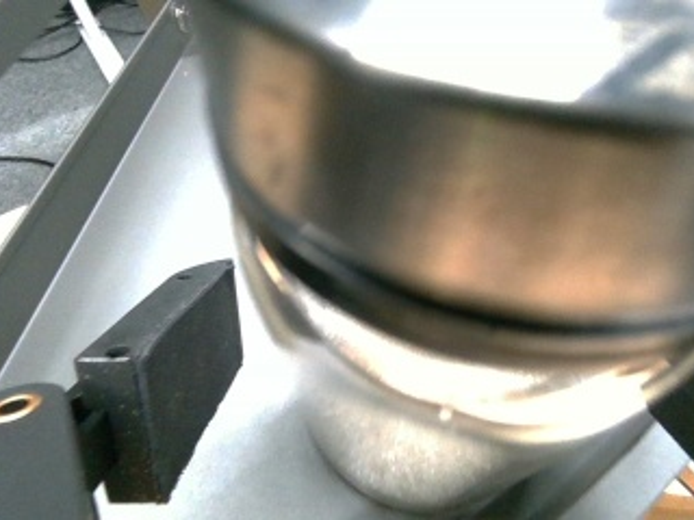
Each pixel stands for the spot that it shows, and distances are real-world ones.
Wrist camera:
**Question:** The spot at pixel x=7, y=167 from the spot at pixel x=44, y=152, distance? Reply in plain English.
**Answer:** About 10 cm apart.

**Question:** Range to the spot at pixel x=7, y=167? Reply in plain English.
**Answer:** Looks like 138 cm.

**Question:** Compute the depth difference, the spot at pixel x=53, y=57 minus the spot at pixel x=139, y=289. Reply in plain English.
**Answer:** Roughly 158 cm.

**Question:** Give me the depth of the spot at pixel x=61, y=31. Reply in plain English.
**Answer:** The spot at pixel x=61, y=31 sits about 182 cm away.

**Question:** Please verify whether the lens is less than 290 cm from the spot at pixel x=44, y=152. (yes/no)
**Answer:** yes

